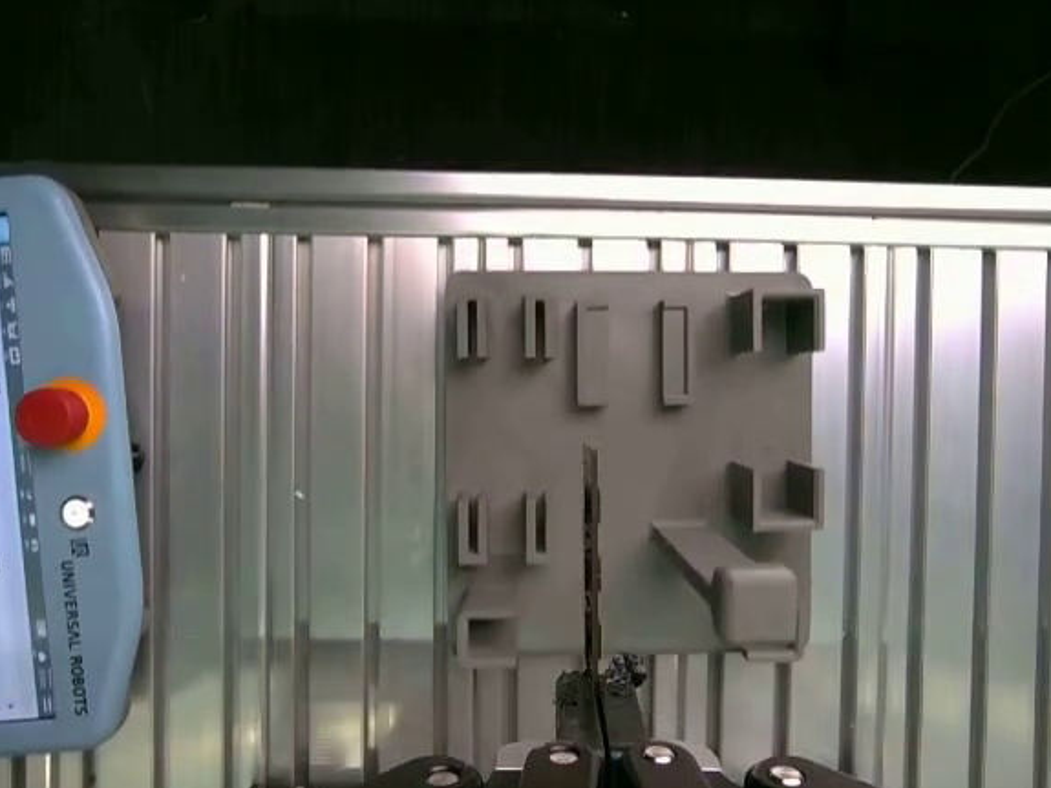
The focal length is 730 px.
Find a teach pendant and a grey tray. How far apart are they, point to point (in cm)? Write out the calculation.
Teach pendant: at (39, 483), depth ≈ 36.3 cm
Grey tray: at (633, 456), depth ≈ 40.8 cm
Difference across the image ≈ 30.6 cm
Depth difference = 40.8 - 36.3 = 4.5 cm
Straight-line distance = sqrt(difference across the image^2 + depth difference^2) = sqrt(30.6^2 + 4.5^2) = 30.9 cm
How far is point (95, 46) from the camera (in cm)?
116.7
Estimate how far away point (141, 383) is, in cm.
40.3
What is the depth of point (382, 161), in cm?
118.4
